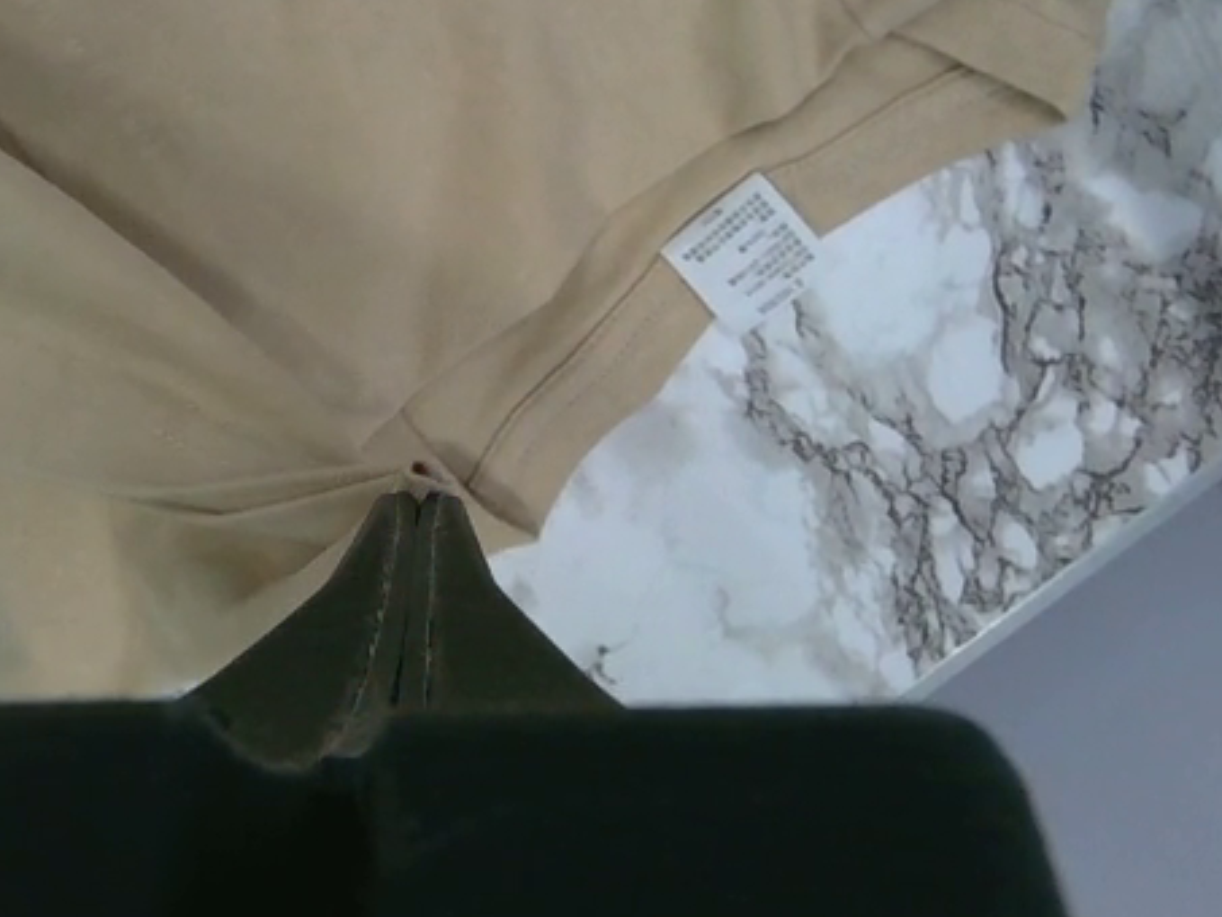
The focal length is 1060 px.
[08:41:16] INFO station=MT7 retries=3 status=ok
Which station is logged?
The logged station is MT7.

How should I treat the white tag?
Avoid pulling on it, since that could tear it or its stitching.

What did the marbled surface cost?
I can't tell what the marbled surface cost from the photo.

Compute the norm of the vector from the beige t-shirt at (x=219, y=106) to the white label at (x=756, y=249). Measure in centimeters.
~13.0 cm

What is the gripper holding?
It is pinching a fold of beige fabric near the hem.

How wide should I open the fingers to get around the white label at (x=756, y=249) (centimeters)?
~3.1 cm

